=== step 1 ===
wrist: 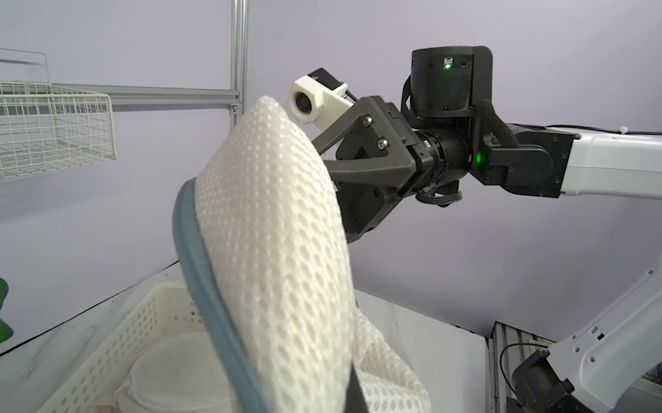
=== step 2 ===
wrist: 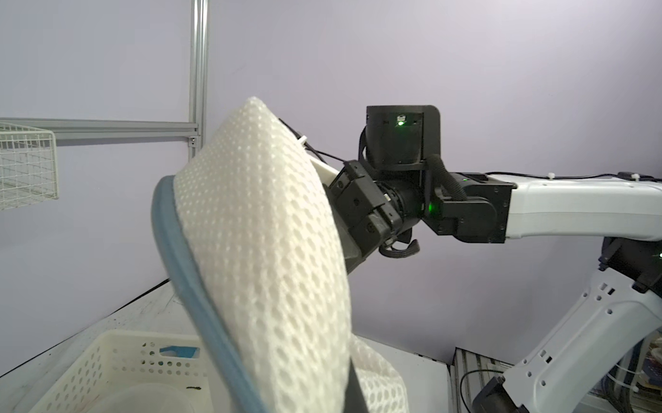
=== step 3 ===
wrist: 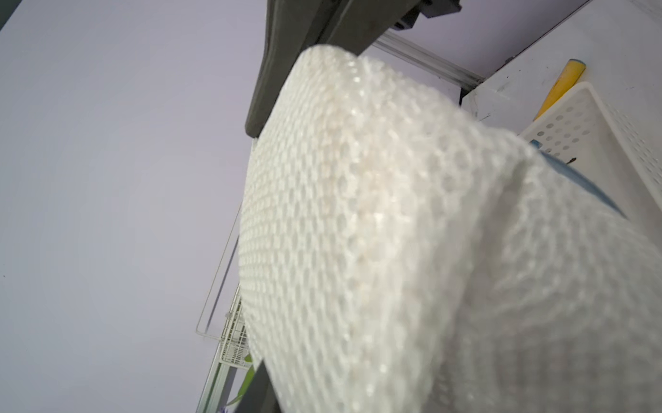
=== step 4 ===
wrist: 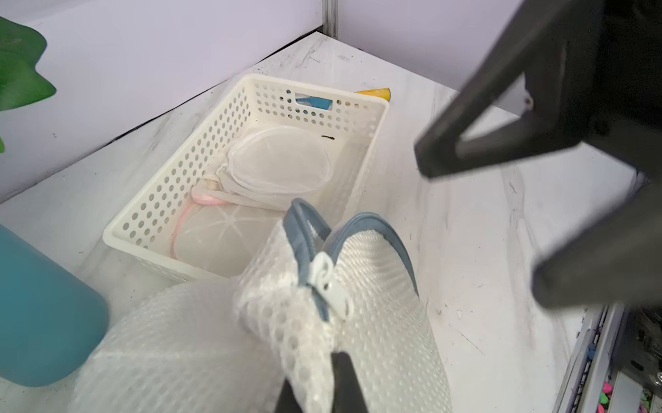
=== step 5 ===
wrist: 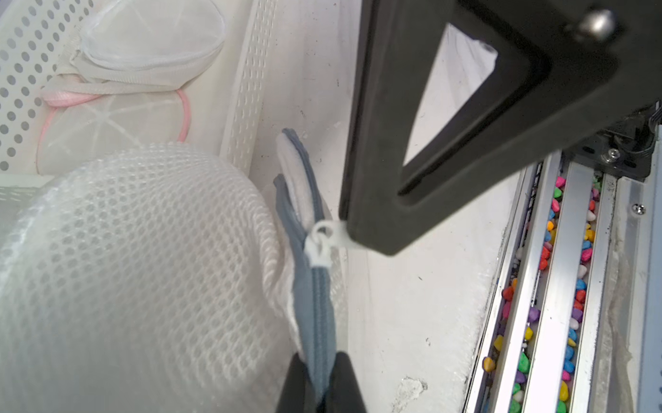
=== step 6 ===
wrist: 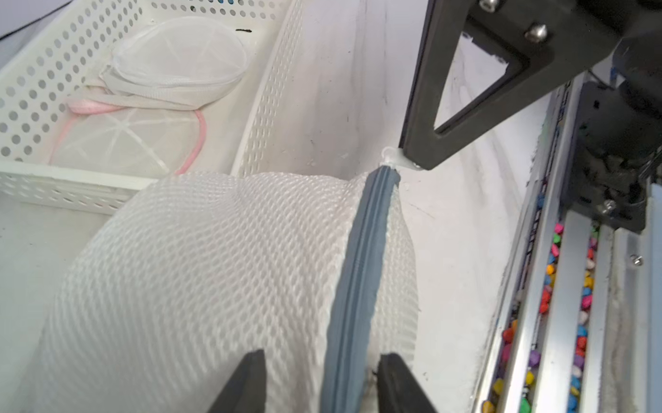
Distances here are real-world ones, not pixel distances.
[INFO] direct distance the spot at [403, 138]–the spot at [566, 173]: 29.1 cm.
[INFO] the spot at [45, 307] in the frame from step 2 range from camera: 57.9 cm.
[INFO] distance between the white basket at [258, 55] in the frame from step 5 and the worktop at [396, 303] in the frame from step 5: 26.0 cm.
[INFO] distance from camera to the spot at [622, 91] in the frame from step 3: 43.7 cm.
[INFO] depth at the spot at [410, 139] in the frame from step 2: 30.7 cm.
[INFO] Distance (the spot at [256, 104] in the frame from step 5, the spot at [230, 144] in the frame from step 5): 9.6 cm.
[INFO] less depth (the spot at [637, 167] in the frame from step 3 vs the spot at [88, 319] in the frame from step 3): The spot at [637, 167] in the frame from step 3.
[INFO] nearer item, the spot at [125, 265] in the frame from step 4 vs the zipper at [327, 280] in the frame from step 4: The zipper at [327, 280] in the frame from step 4.
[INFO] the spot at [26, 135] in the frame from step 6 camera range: 31.8 cm.
